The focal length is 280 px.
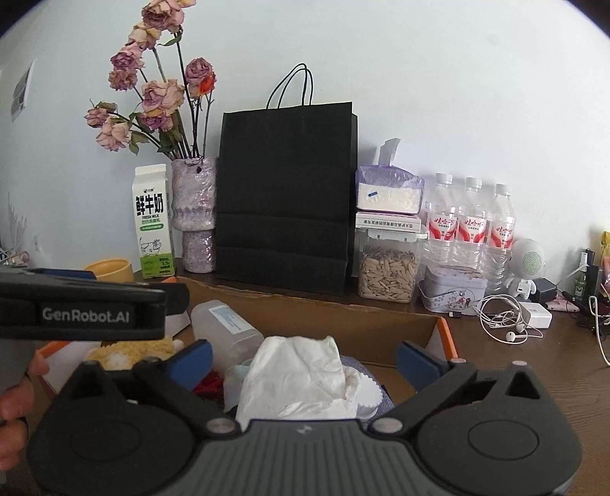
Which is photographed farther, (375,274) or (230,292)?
(375,274)

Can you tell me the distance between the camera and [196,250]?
1.834 feet

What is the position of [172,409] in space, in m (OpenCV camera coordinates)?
(-0.034, 0.034, 0.061)

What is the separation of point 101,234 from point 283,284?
2.431ft

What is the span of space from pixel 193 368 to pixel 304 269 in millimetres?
390

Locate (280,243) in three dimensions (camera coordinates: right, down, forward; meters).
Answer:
(-0.044, -0.055, 0.495)

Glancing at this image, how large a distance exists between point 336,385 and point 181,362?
0.340 feet

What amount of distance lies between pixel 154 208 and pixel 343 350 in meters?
0.446

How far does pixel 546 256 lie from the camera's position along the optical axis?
45.2 cm

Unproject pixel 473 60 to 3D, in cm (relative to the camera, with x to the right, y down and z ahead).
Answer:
(34.1, -43.5, 37.2)

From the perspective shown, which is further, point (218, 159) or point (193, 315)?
point (218, 159)

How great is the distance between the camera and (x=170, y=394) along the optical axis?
6.6 centimetres

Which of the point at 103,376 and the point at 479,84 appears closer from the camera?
the point at 103,376

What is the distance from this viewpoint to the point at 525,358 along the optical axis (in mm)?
289

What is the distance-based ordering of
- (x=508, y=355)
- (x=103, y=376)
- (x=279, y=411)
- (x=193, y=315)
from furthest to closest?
1. (x=508, y=355)
2. (x=193, y=315)
3. (x=279, y=411)
4. (x=103, y=376)

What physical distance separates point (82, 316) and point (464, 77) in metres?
0.652

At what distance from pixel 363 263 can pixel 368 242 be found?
0.038 m

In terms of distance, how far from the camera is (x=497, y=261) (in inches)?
17.80

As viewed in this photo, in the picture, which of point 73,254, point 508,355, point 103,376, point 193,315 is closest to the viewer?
point 103,376

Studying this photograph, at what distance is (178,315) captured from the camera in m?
0.344

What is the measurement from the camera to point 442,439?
0.047 meters

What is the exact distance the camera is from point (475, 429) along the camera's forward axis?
0.048 m

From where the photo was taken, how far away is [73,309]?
0.268ft
